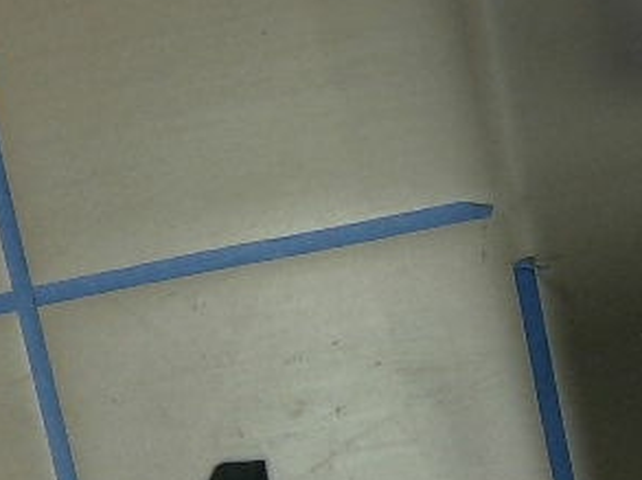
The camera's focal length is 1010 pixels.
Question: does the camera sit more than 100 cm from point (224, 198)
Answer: No

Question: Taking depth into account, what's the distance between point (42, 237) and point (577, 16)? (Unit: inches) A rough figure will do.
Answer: 11 in

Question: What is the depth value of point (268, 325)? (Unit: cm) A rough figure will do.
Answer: 50 cm

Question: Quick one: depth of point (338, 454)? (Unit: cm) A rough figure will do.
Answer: 50 cm

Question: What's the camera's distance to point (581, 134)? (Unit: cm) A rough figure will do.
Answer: 45 cm

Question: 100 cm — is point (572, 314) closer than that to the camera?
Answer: Yes

